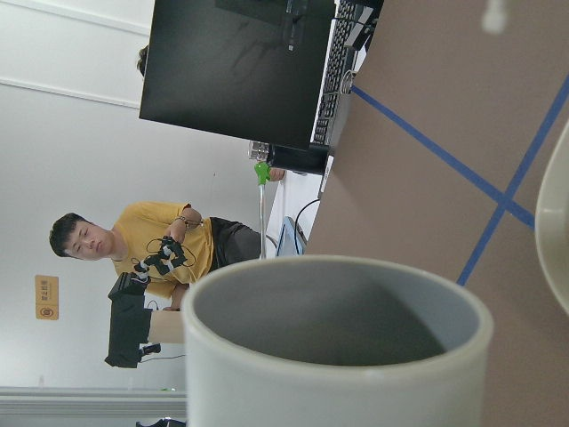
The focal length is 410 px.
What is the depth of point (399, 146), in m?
0.54
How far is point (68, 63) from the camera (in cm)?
232.3
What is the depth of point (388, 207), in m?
0.55
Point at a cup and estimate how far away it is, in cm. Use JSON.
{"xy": [307, 340], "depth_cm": 15.4}
